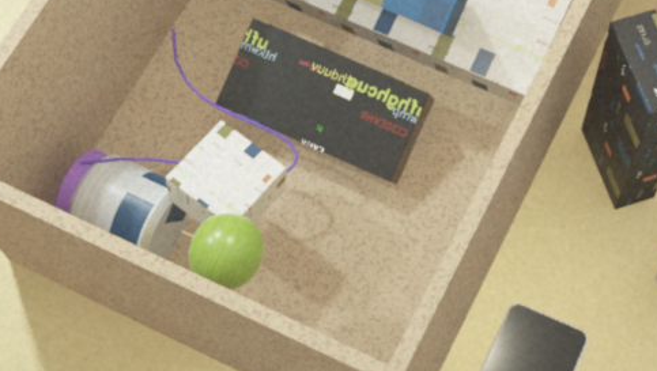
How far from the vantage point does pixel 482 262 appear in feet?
3.397

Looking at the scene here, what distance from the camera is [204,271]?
97.5 centimetres

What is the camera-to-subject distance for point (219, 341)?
101.9 cm

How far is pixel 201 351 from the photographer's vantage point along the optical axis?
1097 mm

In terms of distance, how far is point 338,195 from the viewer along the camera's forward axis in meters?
1.155

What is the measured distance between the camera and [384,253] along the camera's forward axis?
112.9 cm

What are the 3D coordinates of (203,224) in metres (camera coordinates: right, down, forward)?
(-0.098, 0.031, 0.987)

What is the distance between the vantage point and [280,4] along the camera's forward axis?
1.241 metres

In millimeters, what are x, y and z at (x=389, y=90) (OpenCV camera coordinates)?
(56, -86, 1123)

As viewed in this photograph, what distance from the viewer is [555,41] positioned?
0.958m

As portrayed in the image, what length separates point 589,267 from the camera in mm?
1113
